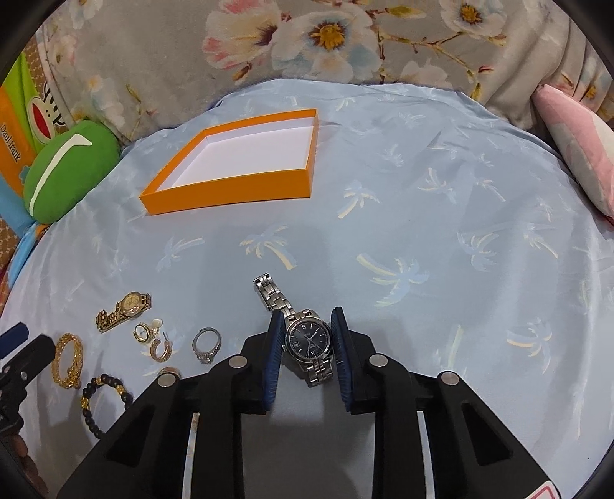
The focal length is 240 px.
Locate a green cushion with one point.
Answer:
[65, 172]

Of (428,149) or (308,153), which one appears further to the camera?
(428,149)

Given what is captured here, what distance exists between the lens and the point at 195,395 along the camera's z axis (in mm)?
62

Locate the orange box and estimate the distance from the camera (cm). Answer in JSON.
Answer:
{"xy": [230, 187], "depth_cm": 21.4}

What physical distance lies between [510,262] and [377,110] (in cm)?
31.2

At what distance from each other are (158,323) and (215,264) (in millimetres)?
65

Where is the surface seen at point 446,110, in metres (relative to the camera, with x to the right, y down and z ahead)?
(0.252, -0.269, 0.316)

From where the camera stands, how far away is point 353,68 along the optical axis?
0.37 metres

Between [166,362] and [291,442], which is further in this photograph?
[166,362]

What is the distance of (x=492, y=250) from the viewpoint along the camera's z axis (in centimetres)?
15.2

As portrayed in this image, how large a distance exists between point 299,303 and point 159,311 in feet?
0.36

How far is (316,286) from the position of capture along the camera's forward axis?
154 mm

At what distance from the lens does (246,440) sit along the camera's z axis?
0.09m

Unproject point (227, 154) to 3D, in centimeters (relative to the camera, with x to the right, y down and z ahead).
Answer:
(-12.2, -15.8, 32.1)

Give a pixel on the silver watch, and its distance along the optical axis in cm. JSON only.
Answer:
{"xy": [308, 340], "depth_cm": 10.8}

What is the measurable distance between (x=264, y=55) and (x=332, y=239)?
447 millimetres

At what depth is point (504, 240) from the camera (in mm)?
157

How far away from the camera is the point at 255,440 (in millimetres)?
94

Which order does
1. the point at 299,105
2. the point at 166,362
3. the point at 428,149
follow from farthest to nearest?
the point at 299,105
the point at 428,149
the point at 166,362

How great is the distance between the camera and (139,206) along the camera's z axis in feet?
0.88
